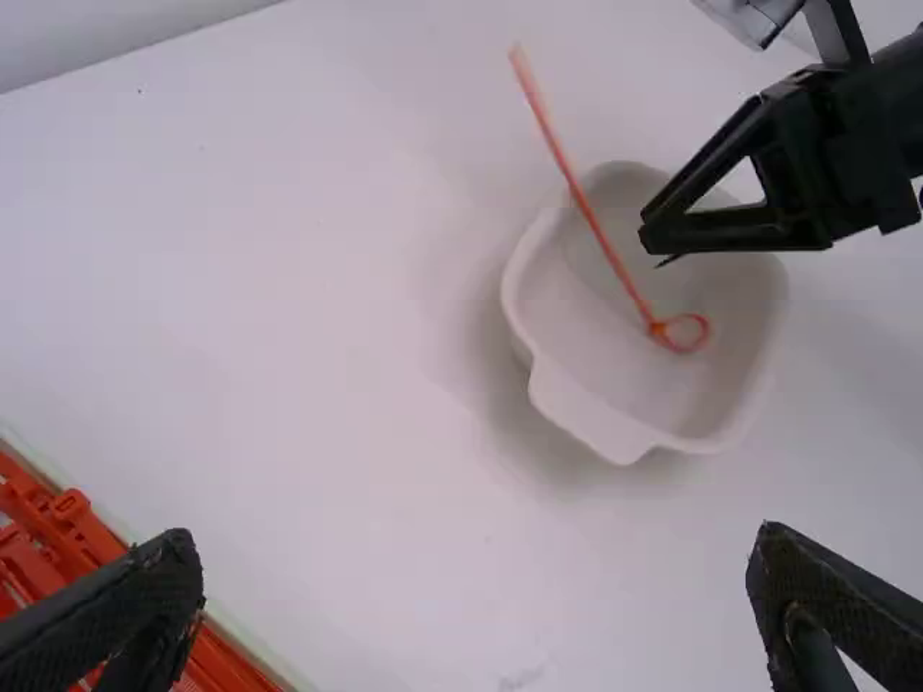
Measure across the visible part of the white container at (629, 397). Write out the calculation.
Actual size ≈ 14.6 cm
Edges: (526, 235), (753, 407)
Size in pixels = √((753 − 526)² + (407 − 235)²) = 285 px
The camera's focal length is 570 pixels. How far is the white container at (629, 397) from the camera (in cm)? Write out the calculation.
Depth = focal length × actual size / size in pixels = 570 × 14.6 / 285 = 29.2 cm
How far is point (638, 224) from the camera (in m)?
0.38
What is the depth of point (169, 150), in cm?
30.8
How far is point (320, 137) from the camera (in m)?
0.35
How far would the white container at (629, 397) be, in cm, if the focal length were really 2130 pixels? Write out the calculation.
Depth = focal length × actual size / size in pixels = 2130 × 14.6 / 285 = 109.1 cm
